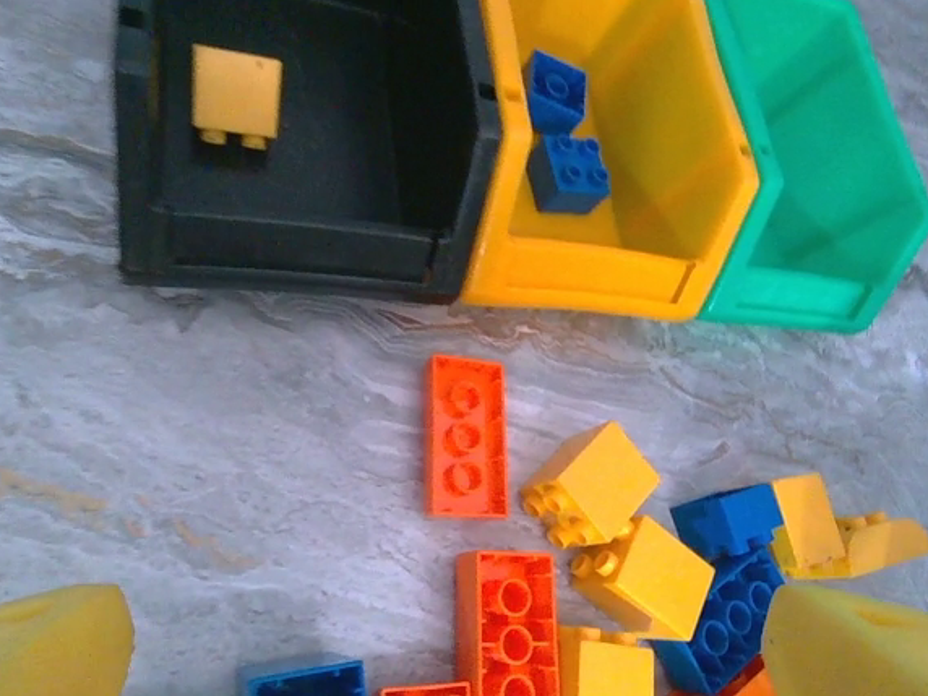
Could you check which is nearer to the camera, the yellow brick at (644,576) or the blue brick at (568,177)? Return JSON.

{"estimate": "yellow brick"}

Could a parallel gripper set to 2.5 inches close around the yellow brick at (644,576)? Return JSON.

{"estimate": true}

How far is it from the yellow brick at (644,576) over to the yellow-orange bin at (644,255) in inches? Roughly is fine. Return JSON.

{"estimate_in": 5}

